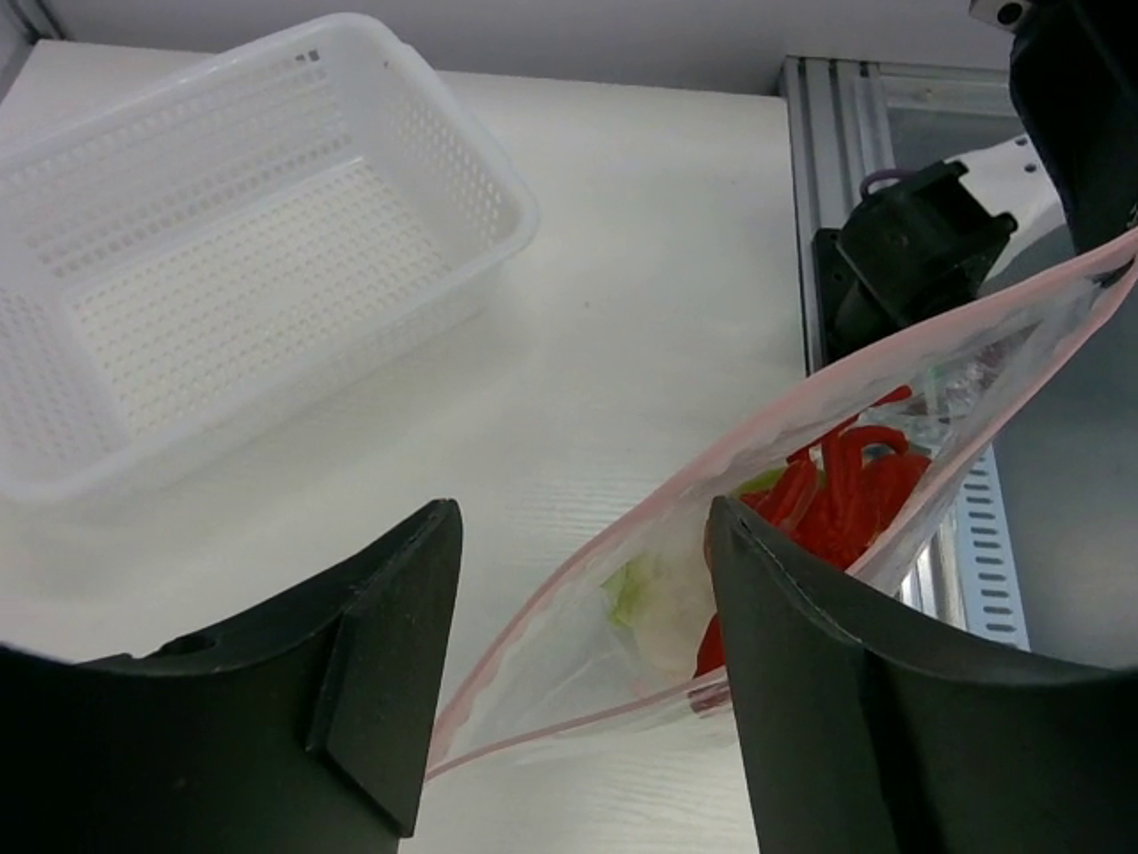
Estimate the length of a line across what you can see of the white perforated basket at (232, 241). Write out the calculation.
Real size ≈ 25.1 cm
Opposite edges: (155, 87), (294, 411)
Size in pixels = √((294 − 155)² + (411 − 87)²) = 353 px
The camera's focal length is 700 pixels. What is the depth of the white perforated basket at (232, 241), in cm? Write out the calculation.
Depth = focal length × real size / size in pixels = 700 × 25.1 / 353 = 49.8 cm
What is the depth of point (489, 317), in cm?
52.9
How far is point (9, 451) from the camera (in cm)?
36.9
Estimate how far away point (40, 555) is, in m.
0.45
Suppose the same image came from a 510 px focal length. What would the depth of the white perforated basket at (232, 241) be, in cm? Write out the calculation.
Depth = focal length × real size / size in pixels = 510 × 25.1 / 353 = 36.3 cm
